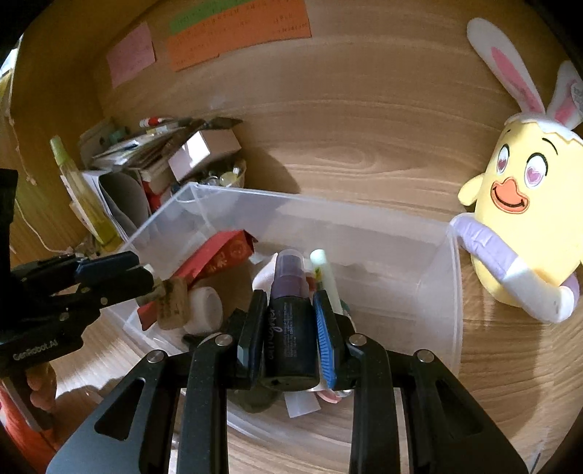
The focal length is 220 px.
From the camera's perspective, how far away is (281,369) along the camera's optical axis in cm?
7.9

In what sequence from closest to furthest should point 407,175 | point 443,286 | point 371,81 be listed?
point 443,286, point 371,81, point 407,175

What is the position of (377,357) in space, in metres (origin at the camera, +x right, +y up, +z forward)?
(0.032, -0.040, 0.067)

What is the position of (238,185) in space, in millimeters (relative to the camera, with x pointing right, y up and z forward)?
(-62, 71, 271)

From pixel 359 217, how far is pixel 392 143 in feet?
0.422

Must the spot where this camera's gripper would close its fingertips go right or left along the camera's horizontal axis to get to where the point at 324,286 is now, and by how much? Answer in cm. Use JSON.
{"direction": "right", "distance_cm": 2.5}

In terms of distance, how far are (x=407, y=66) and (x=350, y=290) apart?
9.28 inches

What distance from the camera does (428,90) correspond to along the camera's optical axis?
0.524 ft

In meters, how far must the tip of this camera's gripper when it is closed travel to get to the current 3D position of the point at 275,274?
0.020

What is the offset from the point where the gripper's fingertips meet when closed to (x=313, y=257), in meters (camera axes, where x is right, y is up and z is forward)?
(0.020, 0.024, 0.050)

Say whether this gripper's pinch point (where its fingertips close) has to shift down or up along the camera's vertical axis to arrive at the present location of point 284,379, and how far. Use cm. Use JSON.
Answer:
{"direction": "down", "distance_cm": 1.9}

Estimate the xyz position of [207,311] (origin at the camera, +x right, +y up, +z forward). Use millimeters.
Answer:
(-62, -54, 161)

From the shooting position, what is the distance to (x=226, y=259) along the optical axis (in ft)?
0.649

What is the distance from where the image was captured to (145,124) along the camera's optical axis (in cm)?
29.6

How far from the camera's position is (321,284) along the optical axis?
160 mm

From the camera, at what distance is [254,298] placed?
108 millimetres

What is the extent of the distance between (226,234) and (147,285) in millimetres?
95

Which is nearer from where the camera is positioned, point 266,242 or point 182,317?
point 182,317

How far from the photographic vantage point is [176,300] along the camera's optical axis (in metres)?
0.155

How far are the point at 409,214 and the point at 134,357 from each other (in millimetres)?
282

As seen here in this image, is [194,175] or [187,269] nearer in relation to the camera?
[187,269]

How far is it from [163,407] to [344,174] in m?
0.288

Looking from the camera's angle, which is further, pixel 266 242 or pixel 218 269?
pixel 266 242

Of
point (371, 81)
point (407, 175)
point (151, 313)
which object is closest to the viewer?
point (151, 313)

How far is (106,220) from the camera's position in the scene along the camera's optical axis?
0.912ft

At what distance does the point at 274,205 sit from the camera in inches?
7.55

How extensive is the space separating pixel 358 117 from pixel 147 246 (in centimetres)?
26.1
